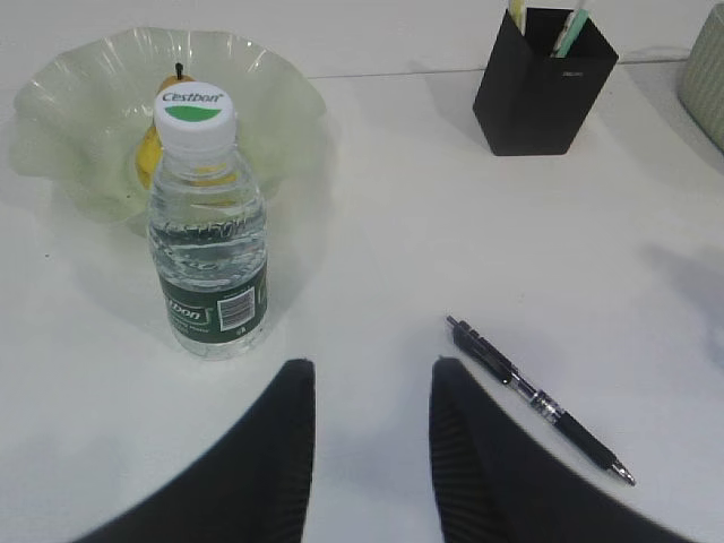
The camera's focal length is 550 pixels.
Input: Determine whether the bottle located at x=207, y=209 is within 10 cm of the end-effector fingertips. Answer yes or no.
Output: No
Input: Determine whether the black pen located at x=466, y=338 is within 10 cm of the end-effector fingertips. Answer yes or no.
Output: No
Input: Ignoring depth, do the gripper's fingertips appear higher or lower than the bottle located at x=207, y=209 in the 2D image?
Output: Lower
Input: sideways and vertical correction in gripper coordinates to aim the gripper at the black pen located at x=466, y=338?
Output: Right 6.6 cm, down 11.5 cm
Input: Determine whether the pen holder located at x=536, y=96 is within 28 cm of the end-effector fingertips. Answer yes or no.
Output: No
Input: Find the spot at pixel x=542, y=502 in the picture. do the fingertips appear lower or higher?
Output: Higher
